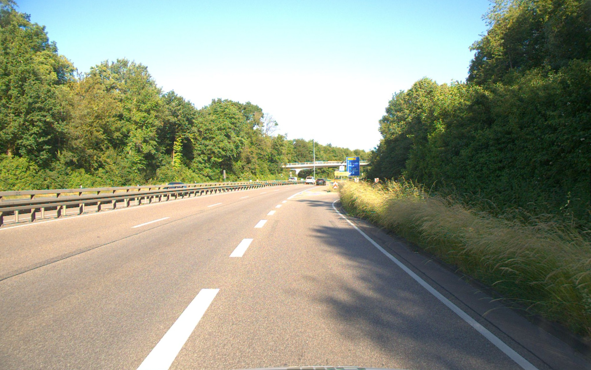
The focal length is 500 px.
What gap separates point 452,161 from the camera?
21652mm

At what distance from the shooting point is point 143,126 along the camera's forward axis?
78.6 meters

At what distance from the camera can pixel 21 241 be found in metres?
11.5

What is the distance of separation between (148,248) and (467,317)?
23.9 ft

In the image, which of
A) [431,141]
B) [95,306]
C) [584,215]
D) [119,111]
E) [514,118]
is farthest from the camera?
[119,111]

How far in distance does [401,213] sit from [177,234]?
6.05 m

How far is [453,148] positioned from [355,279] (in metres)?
14.8

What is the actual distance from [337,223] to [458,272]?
913 centimetres

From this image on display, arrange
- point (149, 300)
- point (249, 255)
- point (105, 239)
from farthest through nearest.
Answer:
point (105, 239) > point (249, 255) > point (149, 300)

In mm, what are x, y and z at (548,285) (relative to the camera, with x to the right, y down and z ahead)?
(2522, 1003, 5057)

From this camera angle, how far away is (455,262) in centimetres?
894

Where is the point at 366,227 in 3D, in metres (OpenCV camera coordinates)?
(2.16, 1.42, 16.33)

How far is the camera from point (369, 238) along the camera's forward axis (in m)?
13.3

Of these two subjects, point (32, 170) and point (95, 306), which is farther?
point (32, 170)

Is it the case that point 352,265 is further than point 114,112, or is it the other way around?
point 114,112

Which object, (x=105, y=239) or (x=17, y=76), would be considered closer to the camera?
(x=105, y=239)

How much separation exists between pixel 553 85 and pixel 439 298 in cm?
1067

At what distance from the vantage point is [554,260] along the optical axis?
5.41 metres

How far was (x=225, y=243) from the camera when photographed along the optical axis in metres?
11.7

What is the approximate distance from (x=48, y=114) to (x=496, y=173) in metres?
51.5

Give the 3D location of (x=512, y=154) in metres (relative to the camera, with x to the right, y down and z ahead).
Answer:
(6.97, -0.84, 16.30)

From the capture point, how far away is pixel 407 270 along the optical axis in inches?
336

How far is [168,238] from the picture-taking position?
12.6m
